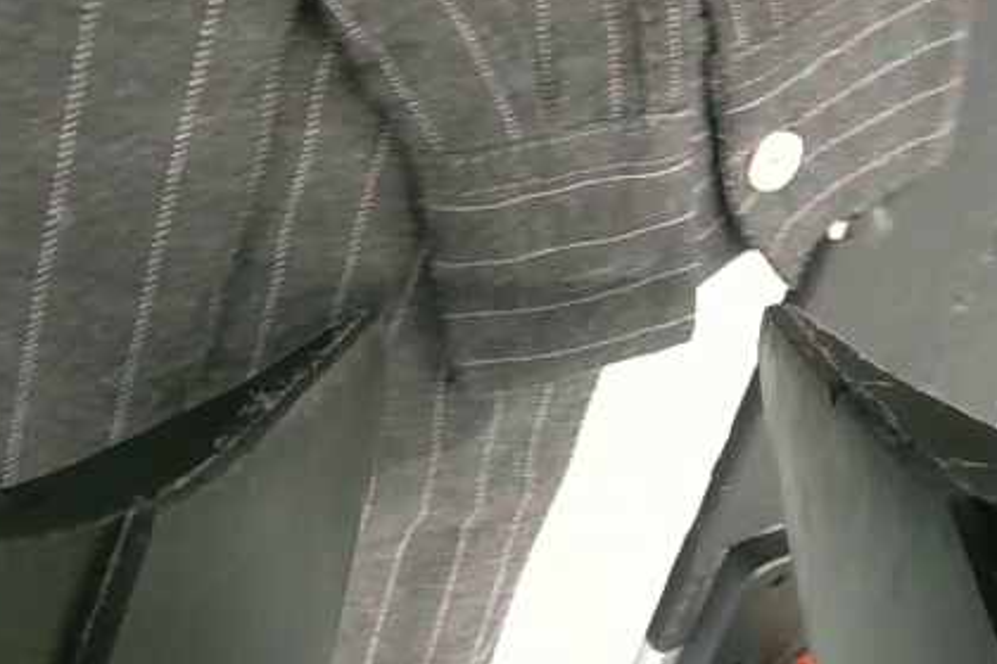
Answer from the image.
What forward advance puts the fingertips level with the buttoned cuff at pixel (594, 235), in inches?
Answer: Looks like 0.6 inches.
